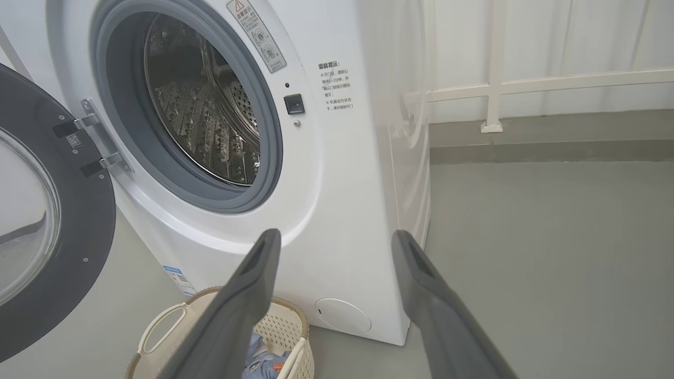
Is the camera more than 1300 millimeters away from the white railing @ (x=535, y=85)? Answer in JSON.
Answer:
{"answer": false}
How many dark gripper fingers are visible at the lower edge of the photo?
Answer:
Two fingers
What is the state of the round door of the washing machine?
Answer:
Wide open
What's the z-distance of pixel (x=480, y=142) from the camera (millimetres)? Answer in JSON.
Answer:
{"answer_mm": 1066}
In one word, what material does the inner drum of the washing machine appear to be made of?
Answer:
Metal
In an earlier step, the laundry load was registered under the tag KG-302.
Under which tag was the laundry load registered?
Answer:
The laundry load was registered under the tag KG-302.
